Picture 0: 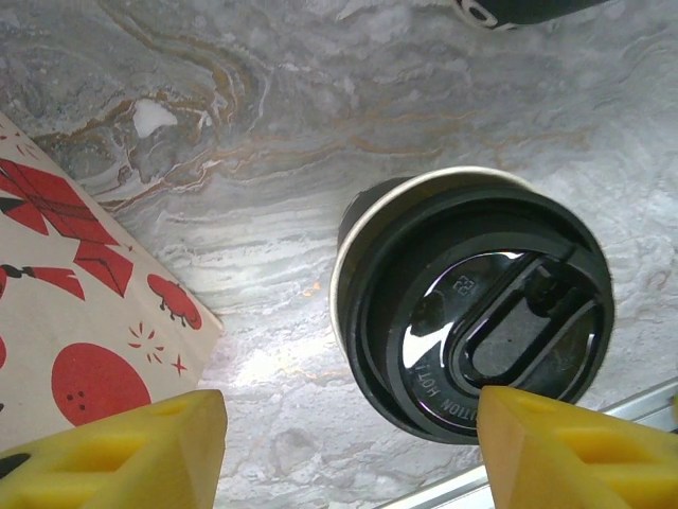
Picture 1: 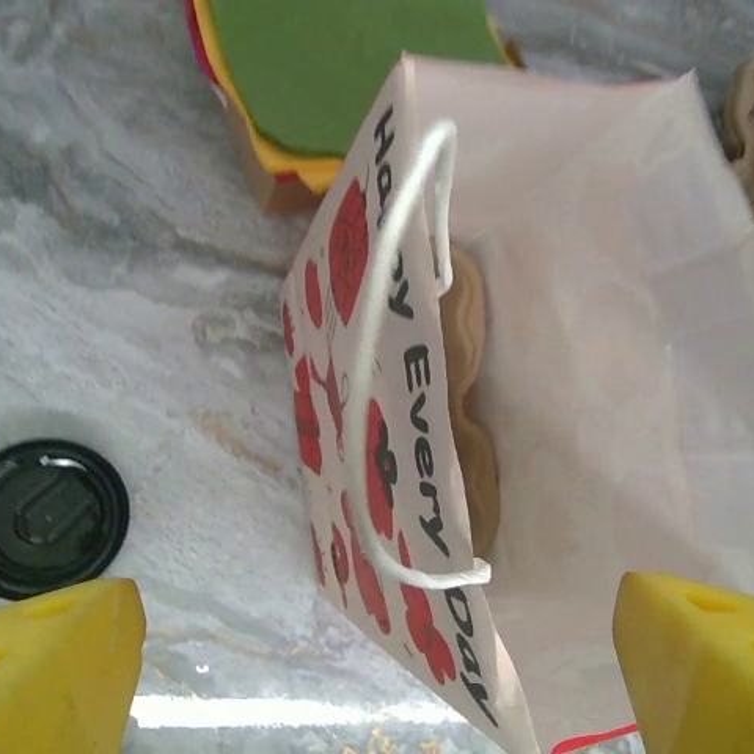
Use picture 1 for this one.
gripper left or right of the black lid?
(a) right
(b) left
a

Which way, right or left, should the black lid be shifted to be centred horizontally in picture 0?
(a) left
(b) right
a

